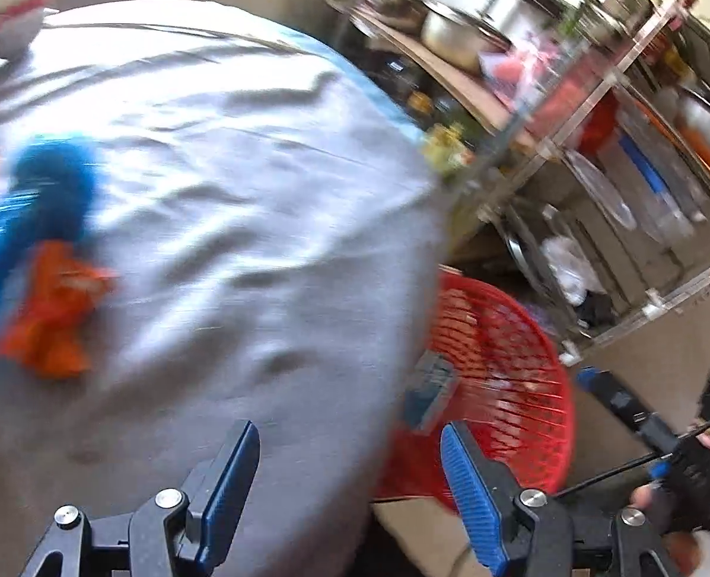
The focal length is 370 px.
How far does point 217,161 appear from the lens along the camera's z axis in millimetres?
260

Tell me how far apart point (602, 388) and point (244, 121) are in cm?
35.6

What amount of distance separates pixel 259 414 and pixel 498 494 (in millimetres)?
133

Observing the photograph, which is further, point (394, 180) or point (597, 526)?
point (394, 180)

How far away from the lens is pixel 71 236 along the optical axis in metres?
0.16

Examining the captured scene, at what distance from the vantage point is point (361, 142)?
0.33 m

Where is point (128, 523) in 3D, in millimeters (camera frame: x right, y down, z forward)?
(-52, 52, 58)

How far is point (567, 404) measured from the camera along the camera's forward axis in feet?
1.17

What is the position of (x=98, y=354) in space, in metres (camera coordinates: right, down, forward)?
(-0.139, 0.031, 0.159)

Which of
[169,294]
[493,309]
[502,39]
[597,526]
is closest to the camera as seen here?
[597,526]

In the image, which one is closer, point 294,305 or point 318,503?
point 318,503

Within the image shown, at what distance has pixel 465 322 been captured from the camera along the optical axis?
1.416 ft

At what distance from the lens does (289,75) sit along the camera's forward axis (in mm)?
366

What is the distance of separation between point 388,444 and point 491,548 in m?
0.13

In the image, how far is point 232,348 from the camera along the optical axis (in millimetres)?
190

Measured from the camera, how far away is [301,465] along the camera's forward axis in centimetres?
17.1

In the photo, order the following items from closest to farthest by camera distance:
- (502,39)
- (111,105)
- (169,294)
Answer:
1. (169,294)
2. (111,105)
3. (502,39)

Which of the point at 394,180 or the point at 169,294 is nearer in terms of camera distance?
the point at 169,294

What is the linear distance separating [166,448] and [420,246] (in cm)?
22.0

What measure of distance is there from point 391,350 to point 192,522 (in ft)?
0.57

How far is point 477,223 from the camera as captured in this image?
0.71m

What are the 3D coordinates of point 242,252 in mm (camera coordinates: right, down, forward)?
(-71, -24, 224)

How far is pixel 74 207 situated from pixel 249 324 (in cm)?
12.4
